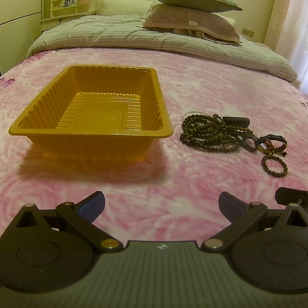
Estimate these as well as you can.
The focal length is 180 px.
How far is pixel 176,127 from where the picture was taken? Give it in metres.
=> approx. 0.328 metres
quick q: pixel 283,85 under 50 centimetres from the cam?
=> no
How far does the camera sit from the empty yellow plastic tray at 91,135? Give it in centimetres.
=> approx. 18.5 centimetres
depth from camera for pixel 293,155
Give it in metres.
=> approx. 0.314 metres
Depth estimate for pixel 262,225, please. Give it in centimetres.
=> approx. 7.5 centimetres
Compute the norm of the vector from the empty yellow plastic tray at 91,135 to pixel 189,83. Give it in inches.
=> approx. 16.1 inches
